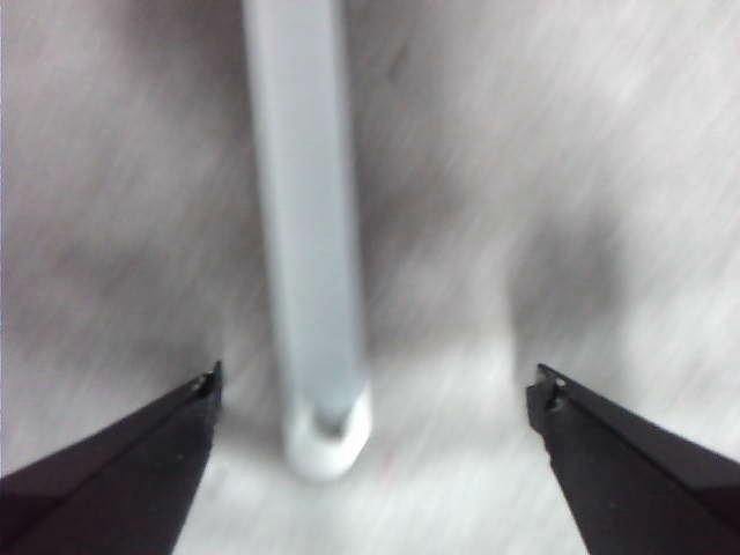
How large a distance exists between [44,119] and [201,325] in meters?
0.062

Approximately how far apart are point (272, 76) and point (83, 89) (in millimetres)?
46

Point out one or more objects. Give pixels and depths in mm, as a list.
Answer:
- handle (306,231): 136 mm

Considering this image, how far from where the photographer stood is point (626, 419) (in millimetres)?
101

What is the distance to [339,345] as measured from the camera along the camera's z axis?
13.7 centimetres

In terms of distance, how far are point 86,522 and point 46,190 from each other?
8.3 centimetres

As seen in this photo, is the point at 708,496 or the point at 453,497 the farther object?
the point at 453,497

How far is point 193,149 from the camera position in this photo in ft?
0.435

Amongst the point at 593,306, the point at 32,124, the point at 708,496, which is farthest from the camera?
the point at 593,306

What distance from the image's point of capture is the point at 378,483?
14.0 cm

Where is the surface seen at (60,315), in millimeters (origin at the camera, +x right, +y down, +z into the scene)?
(-77, 9, 128)

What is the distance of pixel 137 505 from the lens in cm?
9.3

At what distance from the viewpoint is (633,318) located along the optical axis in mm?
151

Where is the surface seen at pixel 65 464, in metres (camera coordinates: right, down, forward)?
(-0.051, 0.030, 0.085)

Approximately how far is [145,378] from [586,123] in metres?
0.137

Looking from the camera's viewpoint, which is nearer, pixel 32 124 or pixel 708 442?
pixel 32 124

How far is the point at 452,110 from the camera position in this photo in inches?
5.63

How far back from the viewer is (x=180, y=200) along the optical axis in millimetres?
132
